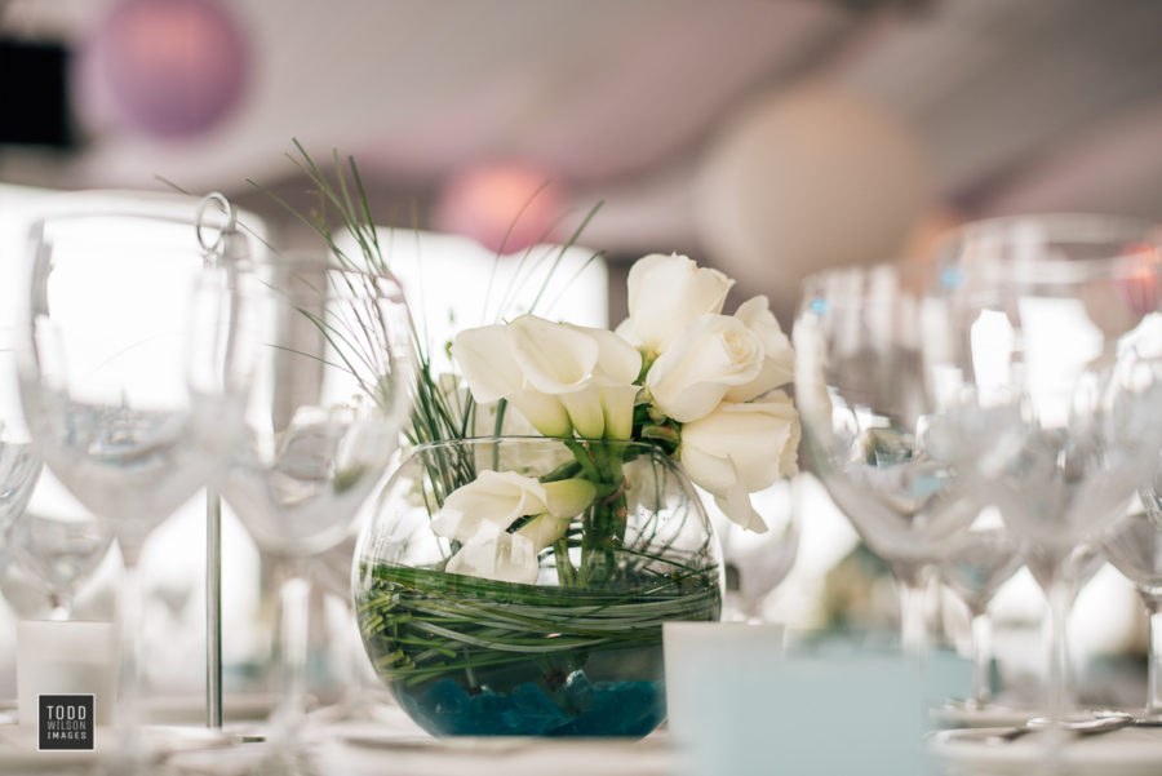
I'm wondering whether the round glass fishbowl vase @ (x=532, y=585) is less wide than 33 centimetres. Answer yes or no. Yes
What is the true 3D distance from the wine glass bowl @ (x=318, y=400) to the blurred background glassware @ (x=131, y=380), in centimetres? About 7.1 centimetres
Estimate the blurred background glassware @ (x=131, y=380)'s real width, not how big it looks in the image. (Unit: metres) About 0.083 metres
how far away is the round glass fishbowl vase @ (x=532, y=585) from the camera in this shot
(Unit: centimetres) About 76.3 centimetres
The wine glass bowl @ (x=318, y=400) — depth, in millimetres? About 739 millimetres
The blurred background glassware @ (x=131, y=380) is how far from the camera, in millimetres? About 722 millimetres
